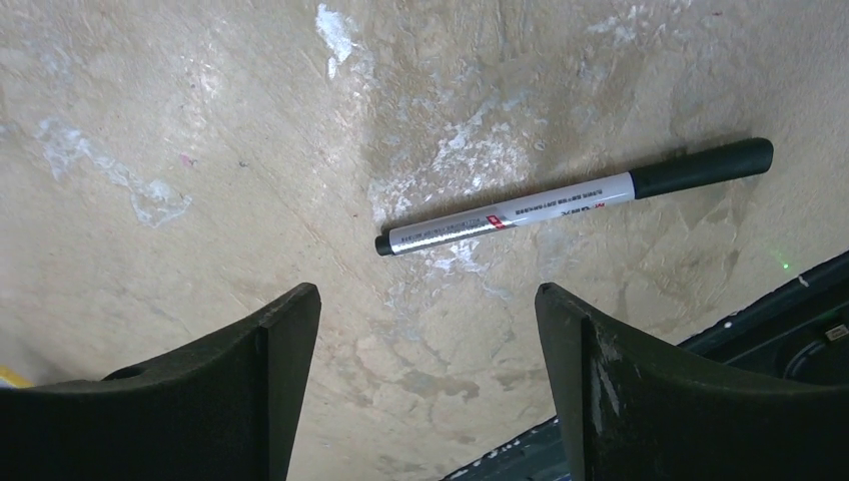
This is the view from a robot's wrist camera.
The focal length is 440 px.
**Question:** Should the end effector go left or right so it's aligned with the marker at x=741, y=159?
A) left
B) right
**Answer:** B

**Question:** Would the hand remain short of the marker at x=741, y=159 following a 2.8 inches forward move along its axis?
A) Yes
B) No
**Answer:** B

